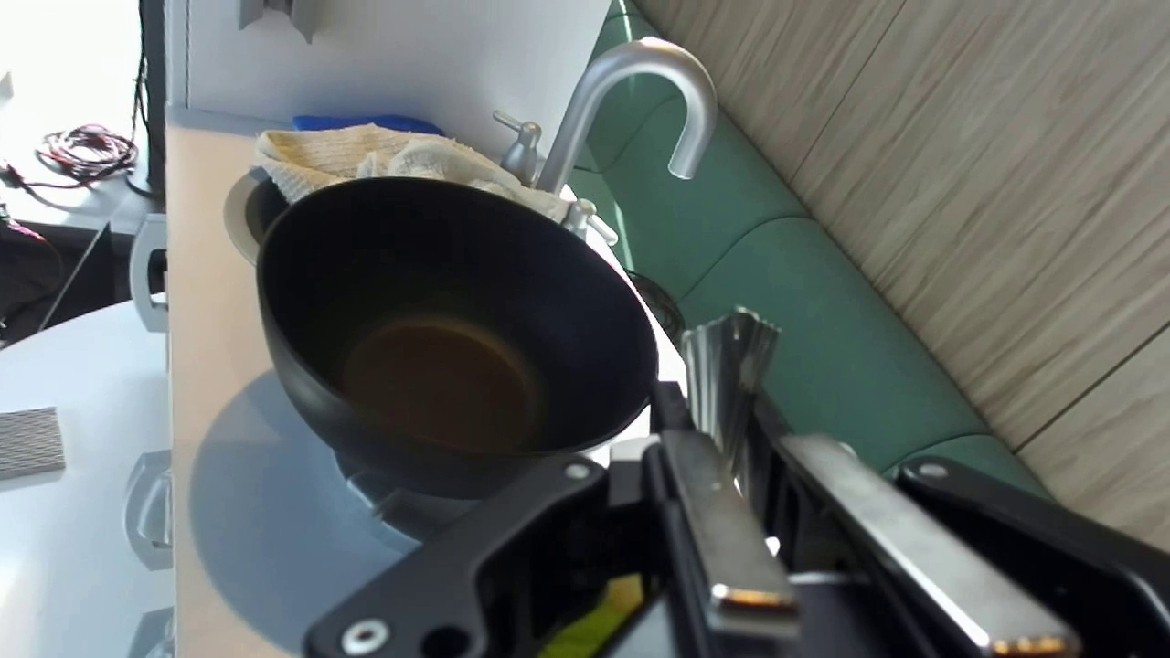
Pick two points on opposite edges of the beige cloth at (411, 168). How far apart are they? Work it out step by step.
Real span ~ 16.5 cm
Edge pixels: (256, 158), (514, 176)
Span in the image = sqrt((514 - 256)**2 + (176 - 158)**2) = 259 px
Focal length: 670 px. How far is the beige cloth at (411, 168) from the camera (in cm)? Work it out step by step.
Depth = focal length * real span / span in the image = 670 * 16.5 / 259 = 42.7 cm
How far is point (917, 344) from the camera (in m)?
1.509
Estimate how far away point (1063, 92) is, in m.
1.293
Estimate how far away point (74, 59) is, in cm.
228.5
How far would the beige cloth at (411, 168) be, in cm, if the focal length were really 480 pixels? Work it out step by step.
Depth = focal length * real span / span in the image = 480 * 16.5 / 259 = 30.6 cm
